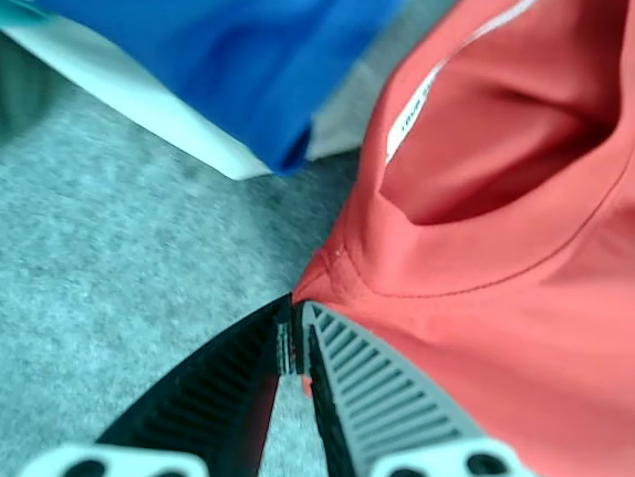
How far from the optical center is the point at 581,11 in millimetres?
152

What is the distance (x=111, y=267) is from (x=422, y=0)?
13.9 cm

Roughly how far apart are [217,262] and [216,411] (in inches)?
3.90

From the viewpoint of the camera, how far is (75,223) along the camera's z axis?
177mm

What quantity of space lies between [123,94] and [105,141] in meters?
0.03

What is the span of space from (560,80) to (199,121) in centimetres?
11.1

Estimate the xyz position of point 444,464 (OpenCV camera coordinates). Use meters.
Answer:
(0.018, 0.033, 0.074)

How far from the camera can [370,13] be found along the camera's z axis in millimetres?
124

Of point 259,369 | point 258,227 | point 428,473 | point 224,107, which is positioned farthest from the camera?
point 258,227

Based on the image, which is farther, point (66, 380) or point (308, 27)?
point (66, 380)

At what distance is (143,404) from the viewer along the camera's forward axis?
8.8 cm

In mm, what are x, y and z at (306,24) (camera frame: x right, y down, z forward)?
(-3, -54, 127)

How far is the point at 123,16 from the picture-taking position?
0.410 feet

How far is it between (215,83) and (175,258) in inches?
2.80

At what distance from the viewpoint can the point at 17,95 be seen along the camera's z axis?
0.16 m

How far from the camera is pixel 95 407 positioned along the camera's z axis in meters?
0.20

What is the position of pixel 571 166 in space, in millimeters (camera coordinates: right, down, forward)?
(79, -22, 157)

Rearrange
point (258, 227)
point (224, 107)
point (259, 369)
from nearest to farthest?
point (259, 369) < point (224, 107) < point (258, 227)

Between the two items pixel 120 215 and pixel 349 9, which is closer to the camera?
pixel 349 9

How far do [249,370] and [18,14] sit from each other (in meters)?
0.12

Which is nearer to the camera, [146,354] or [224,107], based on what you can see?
[224,107]

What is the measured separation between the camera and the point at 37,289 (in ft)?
0.61

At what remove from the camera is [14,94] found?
0.16 m
